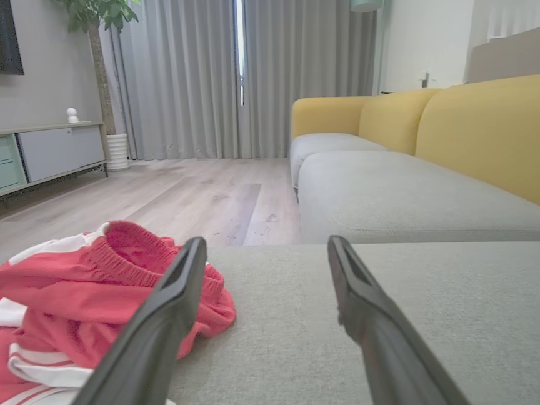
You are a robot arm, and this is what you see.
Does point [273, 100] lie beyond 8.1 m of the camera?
Nope.
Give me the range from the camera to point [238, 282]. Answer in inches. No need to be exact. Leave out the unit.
14
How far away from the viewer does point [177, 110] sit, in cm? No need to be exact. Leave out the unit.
373
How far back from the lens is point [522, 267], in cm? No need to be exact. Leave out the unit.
37
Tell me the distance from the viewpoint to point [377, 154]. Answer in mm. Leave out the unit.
1464
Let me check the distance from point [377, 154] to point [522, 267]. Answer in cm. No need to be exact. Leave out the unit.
115
